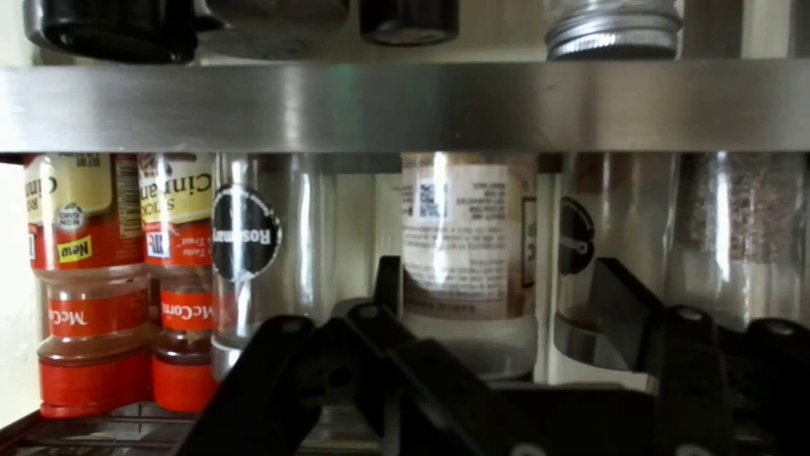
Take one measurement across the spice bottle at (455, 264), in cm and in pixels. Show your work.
True size: about 3.7 cm
Edges: (402, 264), (522, 265)
Size in pixels = sqrt((522 - 402)^2 + (265 - 264)^2) = 120 px
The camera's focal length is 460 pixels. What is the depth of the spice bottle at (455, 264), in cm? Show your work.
Depth = focal length * true size / size in pixels = 460 * 3.7 / 120 = 14.2 cm
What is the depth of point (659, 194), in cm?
16.8
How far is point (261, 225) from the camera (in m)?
0.146
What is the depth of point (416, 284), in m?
0.143
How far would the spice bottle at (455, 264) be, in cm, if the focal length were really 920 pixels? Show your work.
Depth = focal length * true size / size in pixels = 920 * 3.7 / 120 = 28.4 cm
